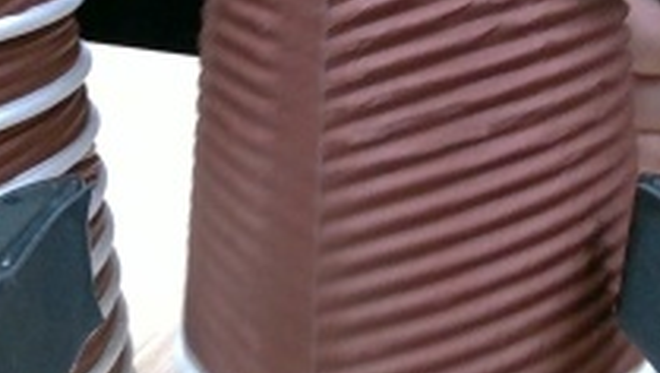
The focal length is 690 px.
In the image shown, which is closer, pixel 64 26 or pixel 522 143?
pixel 522 143

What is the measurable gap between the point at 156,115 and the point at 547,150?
1.322 feet

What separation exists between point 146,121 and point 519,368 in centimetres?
39.2

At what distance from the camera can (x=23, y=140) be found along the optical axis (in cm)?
12.8

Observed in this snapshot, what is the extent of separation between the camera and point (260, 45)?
9.8cm

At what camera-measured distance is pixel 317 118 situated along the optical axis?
0.095 meters

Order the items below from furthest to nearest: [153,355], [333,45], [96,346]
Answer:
1. [153,355]
2. [96,346]
3. [333,45]

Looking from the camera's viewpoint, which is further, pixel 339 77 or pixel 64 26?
pixel 64 26

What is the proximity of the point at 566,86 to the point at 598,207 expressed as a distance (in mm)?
18

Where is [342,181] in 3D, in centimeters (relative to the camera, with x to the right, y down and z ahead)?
(0.2, -0.1, 9.6)

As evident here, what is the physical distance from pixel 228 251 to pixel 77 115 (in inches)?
2.41

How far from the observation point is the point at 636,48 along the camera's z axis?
0.165m

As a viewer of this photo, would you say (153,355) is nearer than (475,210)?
No

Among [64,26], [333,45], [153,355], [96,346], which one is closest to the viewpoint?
[333,45]

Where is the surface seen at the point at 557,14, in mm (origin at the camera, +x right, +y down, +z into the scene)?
(31, -24, 95)

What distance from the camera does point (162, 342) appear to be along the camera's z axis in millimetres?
260

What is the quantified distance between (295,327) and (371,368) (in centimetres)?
1.2

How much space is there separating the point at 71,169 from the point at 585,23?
0.343 feet

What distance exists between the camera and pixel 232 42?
0.102 m

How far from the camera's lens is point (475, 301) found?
3.91 inches

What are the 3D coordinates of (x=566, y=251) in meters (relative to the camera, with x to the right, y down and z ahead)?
(0.031, 0.008, 0.092)

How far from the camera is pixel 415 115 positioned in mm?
94

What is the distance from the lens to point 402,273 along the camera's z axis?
97mm
